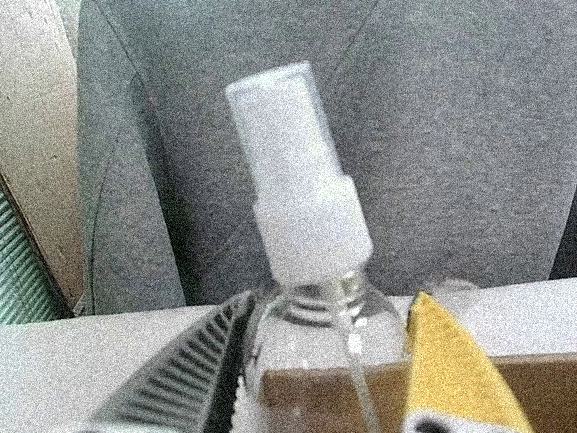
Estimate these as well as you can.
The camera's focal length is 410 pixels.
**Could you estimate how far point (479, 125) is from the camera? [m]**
0.275

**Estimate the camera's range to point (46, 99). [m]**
0.981

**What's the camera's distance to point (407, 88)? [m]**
0.263

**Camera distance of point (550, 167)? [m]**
0.279

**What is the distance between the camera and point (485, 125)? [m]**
0.275

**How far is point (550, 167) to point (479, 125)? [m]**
0.058

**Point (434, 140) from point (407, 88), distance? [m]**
0.042

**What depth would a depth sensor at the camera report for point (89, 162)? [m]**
0.289

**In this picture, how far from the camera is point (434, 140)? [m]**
0.279

